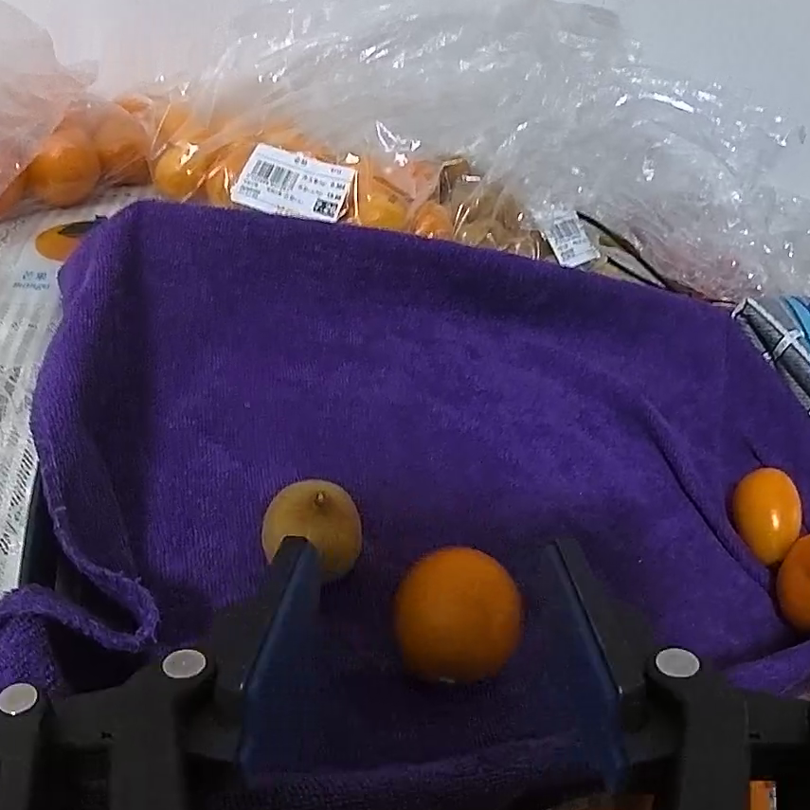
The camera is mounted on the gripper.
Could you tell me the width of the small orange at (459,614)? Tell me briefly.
Measured across, the small orange at (459,614) comes to 3.0 cm.

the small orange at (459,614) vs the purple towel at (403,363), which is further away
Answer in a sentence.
Of the small orange at (459,614) and the purple towel at (403,363), the camera is farther from the purple towel.

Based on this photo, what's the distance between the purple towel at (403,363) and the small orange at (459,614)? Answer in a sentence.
A straight line from the purple towel at (403,363) to the small orange at (459,614) would be 12.9 cm long.

